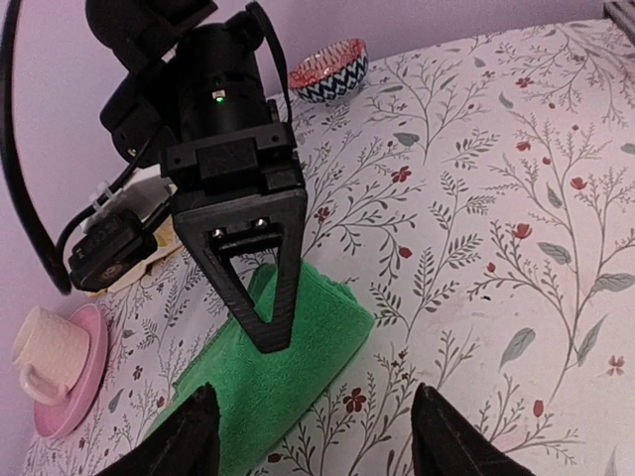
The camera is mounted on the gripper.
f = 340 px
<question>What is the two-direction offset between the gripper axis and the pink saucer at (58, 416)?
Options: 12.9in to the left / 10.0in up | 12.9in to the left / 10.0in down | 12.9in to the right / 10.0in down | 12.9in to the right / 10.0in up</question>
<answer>12.9in to the left / 10.0in down</answer>
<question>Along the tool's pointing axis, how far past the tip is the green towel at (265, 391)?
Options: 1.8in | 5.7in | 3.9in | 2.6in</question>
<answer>1.8in</answer>
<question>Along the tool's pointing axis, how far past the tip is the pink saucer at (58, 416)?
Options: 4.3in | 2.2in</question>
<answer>4.3in</answer>
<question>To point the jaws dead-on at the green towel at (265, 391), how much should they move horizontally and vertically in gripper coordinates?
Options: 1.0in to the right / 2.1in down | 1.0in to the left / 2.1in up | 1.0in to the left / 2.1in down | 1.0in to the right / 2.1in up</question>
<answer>1.0in to the left / 2.1in down</answer>
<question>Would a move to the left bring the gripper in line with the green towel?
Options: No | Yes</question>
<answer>Yes</answer>
